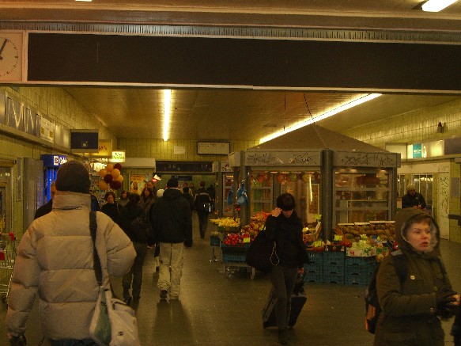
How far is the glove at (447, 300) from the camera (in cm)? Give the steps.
Edges: (437, 299), (458, 299)
Real size ≈ 11.5 cm
Apparent size = 458 − 437 = 21 px
Focal length ≈ 900 px
Depth = focal length × real size ÷ apparent size = 900 × 11.5 ÷ 21 = 492.9 cm
